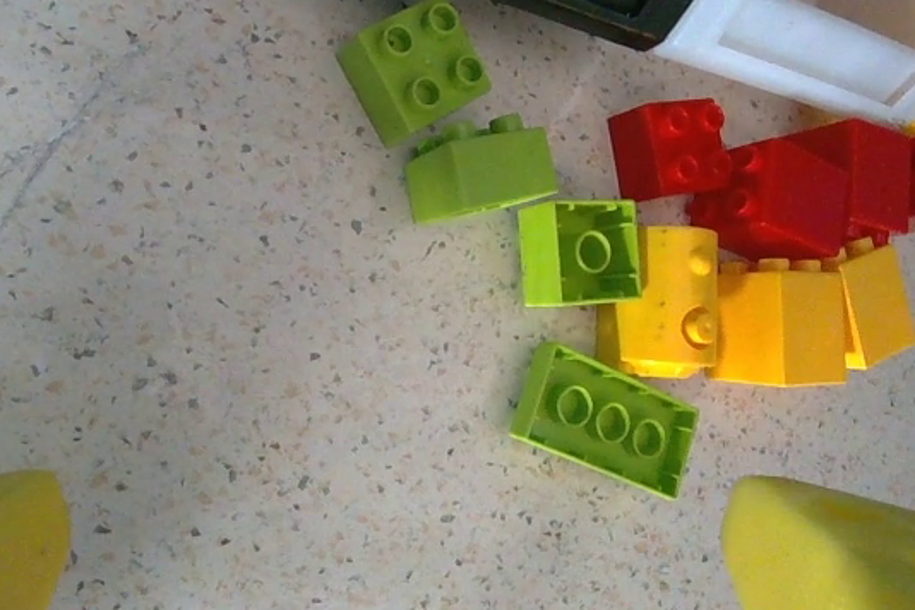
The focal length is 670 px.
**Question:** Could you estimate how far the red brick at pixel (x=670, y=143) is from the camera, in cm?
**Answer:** about 22.0 cm

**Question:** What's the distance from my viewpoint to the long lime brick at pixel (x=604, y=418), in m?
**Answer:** about 0.216 m

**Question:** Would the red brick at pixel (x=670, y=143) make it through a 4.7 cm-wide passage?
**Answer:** yes

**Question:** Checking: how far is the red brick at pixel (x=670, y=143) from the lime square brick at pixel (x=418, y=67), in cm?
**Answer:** about 9.3 cm

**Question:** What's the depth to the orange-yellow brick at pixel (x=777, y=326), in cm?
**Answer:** about 21.9 cm

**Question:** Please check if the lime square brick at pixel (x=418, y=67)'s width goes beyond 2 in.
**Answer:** no

